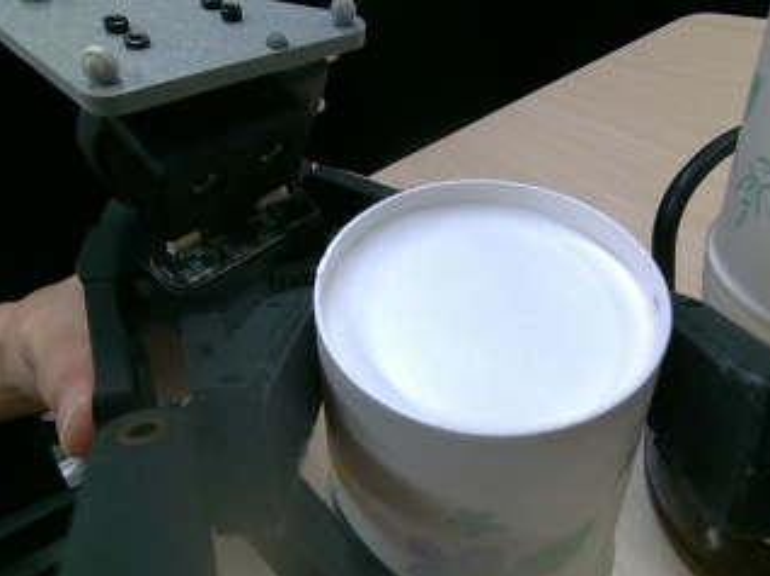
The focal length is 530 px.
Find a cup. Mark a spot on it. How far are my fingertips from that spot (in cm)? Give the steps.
Where the fingertips would meet: at (471, 320), depth: about 11.2 cm
Cup: at (492, 294), depth: about 8.2 cm
Ahead = object depth - fingertip depth = 8.2 - 11.2 = -3.0 cm
Right of the fingertips: about 0.1 cm
Down from the fingertips: about -0.6 cm
Distance = sqrt(ahead^2 + right^2 + down^2) = sqrt((-3.0)^2 + 0.1^2 + (-0.6)^2) = 3.1 cm
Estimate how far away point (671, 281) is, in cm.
15.5
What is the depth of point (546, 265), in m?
0.086
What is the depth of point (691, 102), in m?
0.421
